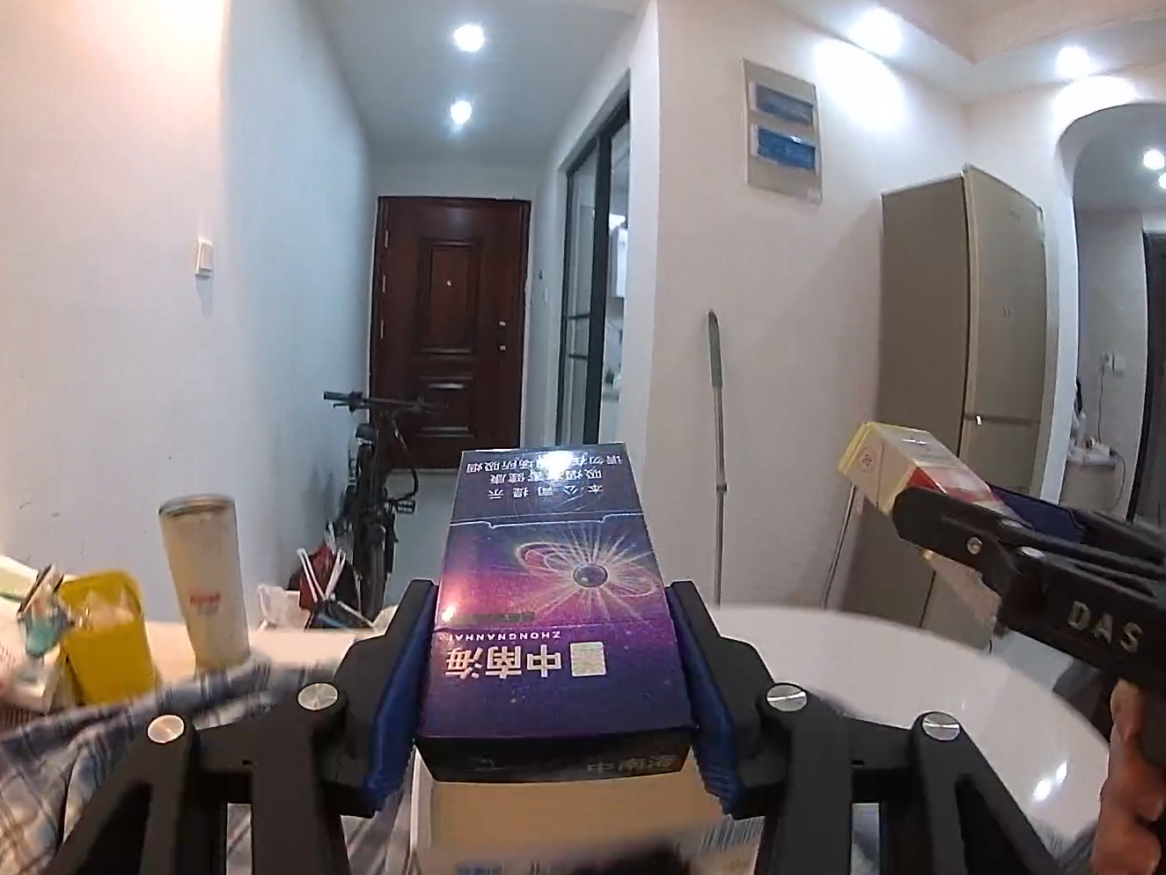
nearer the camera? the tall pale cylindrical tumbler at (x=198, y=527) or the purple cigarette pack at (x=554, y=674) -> The purple cigarette pack
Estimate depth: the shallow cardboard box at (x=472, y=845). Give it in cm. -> 24.2 cm
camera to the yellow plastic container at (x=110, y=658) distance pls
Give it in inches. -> 13.6 in
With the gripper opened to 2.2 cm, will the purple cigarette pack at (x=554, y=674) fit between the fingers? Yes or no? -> No
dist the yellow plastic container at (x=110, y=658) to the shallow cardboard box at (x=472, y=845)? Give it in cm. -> 37.5 cm
